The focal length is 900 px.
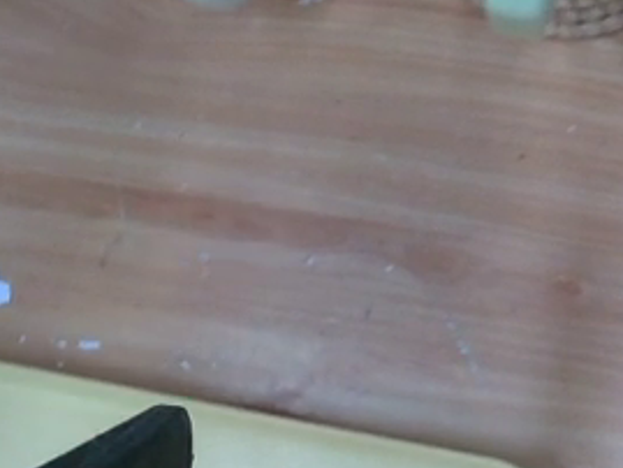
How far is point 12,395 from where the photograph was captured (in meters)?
0.35

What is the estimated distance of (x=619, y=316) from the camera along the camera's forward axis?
0.982 feet

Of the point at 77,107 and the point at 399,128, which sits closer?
the point at 399,128

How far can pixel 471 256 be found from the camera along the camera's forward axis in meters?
0.32

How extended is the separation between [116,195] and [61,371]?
6.8 centimetres

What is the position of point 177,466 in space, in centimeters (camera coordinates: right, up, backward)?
(-2.1, -3.7, -14.7)

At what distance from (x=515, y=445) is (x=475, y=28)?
5.93 inches

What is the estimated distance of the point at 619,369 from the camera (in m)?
0.30

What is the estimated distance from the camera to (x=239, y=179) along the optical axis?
1.129 ft

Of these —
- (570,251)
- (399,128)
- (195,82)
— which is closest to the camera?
(570,251)

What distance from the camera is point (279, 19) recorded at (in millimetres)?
350

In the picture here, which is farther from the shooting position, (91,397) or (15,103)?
(15,103)

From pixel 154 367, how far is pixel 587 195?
0.17 meters

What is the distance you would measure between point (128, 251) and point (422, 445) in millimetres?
132

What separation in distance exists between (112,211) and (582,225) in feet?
0.57

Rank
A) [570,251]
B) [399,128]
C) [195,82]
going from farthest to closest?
[195,82], [399,128], [570,251]

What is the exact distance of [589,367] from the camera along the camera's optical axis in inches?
11.78

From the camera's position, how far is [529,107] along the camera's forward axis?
320 mm

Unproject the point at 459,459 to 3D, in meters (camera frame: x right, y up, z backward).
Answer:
(0.051, -0.077, -0.301)

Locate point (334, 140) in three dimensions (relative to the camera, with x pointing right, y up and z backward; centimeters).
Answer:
(1.0, 3.4, -33.7)

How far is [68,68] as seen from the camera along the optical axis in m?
0.37

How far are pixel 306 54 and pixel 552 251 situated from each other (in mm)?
117

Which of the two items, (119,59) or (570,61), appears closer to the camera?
(570,61)
